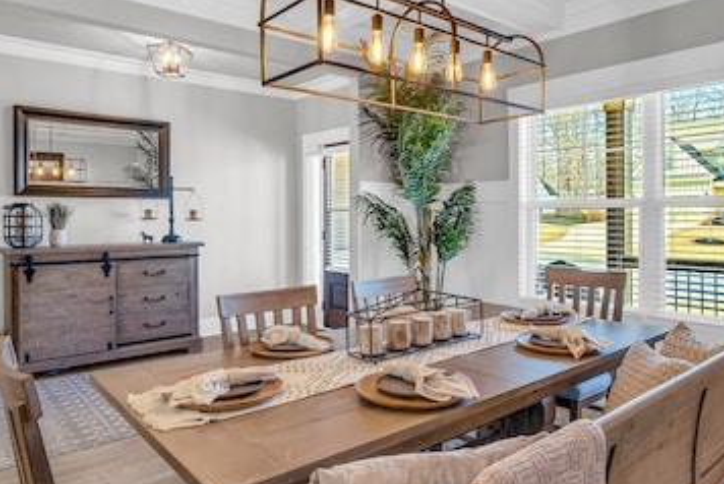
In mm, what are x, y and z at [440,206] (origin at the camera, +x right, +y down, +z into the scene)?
(663, -301, 4654)

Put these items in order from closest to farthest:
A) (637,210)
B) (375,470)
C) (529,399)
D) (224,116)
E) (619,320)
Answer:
(375,470), (529,399), (619,320), (637,210), (224,116)

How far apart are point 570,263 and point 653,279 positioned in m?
0.58

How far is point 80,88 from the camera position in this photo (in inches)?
195

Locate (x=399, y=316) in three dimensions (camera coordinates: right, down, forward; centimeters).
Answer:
(16, 29, 224)

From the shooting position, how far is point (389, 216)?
4330 mm

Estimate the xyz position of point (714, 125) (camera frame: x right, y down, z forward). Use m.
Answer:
(2.08, -0.69, 3.19)

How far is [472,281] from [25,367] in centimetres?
341

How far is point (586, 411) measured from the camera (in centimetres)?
338

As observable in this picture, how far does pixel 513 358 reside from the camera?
2.04 m

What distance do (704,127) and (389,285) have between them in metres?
2.10

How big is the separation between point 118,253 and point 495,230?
9.86 feet

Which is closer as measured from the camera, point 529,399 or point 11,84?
point 529,399

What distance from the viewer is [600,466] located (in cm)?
104

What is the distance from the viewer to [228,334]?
2.39m

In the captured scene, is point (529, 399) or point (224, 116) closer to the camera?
point (529, 399)

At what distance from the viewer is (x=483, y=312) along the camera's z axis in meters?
2.88

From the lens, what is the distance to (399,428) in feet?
4.71

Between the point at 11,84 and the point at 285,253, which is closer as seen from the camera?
the point at 11,84

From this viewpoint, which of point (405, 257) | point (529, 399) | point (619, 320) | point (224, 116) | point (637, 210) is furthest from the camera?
point (224, 116)

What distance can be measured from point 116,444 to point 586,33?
152 inches

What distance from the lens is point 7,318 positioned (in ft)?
14.4

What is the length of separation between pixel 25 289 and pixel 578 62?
14.1 feet
